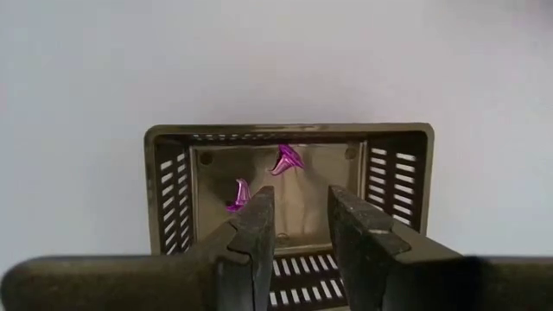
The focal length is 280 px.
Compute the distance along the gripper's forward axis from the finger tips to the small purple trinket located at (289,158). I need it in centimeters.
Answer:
8.4
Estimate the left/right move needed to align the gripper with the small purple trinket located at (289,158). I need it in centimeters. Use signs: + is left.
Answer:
+0.2
